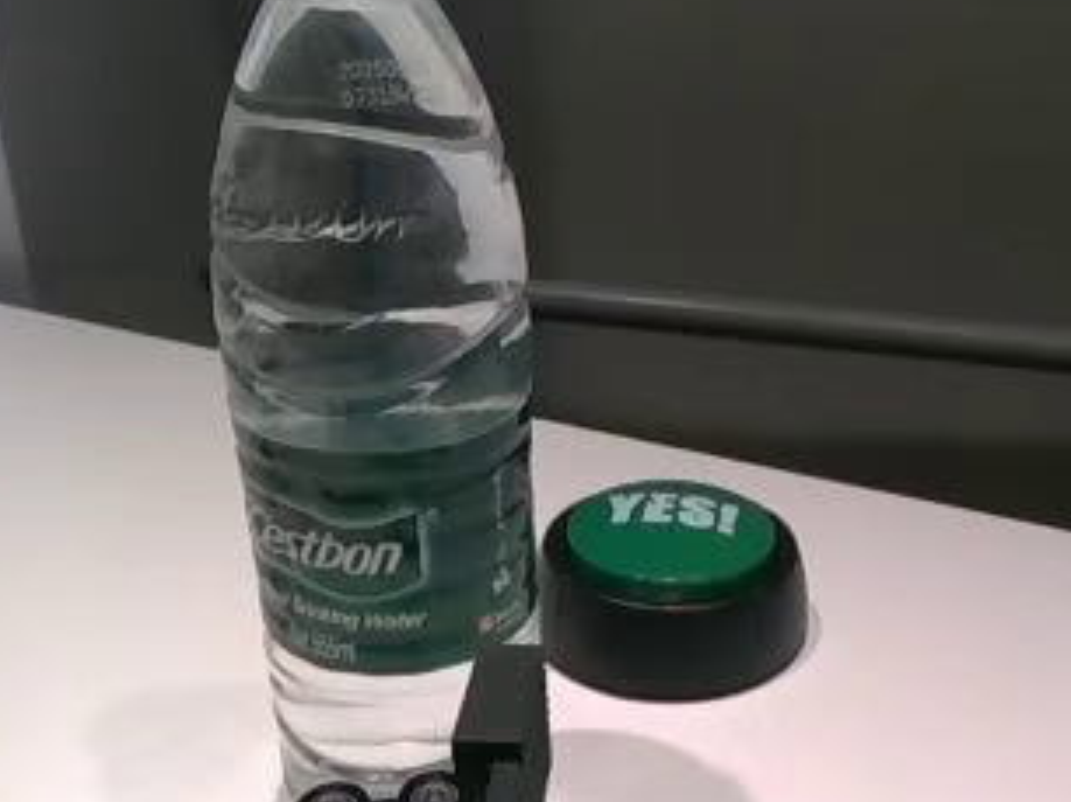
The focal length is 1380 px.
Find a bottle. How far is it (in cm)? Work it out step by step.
Pixel: (362, 334)
Endpoints: (213, 319), (527, 291)
Apparent span = √((527 - 213)² + (319 - 291)²) = 315 px
True span ≈ 6.2 cm
Depth = focal length × true span / apparent span = 1380 × 6.2 / 315 = 27.2 cm
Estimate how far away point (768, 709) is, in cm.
41.3
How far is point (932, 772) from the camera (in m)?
0.39
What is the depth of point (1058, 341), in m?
0.78
